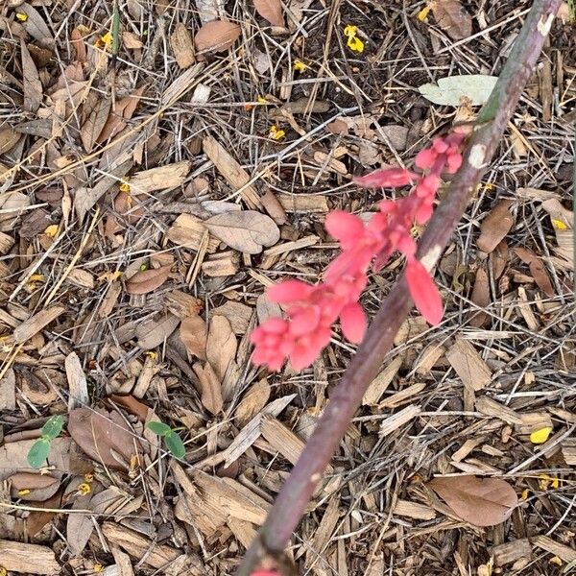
I need to know which is larger in reality, the pink flower cluster at (357, 264) or the wood chip at (231, 172).
The pink flower cluster
How far is the pink flower cluster at (357, 264) from where the picture was taken? (Unit: mm)
419 mm
I'm curious how wide the wood chip at (231, 172) is. (Unit: mm)
11 mm
The curled dry leaf at (476, 498) — real length? (Unit: mm)
48 mm
How broad is the curled dry leaf at (476, 498)? (Unit: mm)
25 mm
Using depth, how far is the pink flower cluster at (357, 264) from the wood chip at (231, 172)? (Unit: mm)
207 mm
